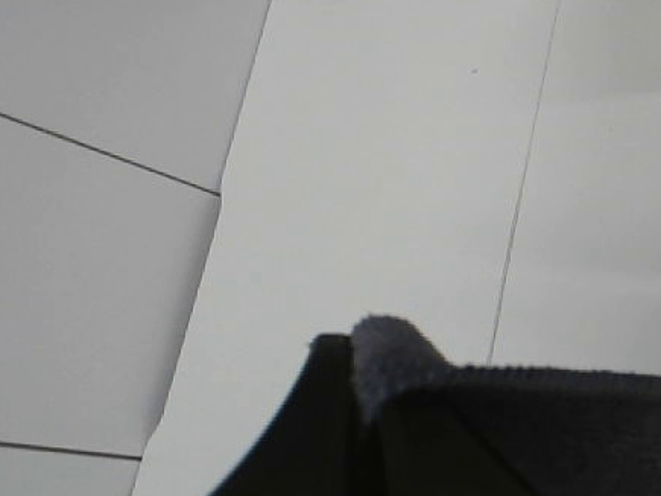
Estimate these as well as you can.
the spot at pixel x=360, y=394 z distance from camera	101 millimetres.
the spot at pixel x=602, y=171 or the spot at pixel x=260, y=298 farther away	The spot at pixel x=260, y=298.
range to the spot at pixel x=342, y=368	103 millimetres.
point-to-point distance the spot at pixel x=602, y=171–the spot at pixel x=342, y=368	615 millimetres.
lens-to-spot at pixel x=76, y=158 distance	1089 millimetres.
Distance (the spot at pixel x=260, y=298, the spot at pixel x=370, y=25)	406 millimetres.
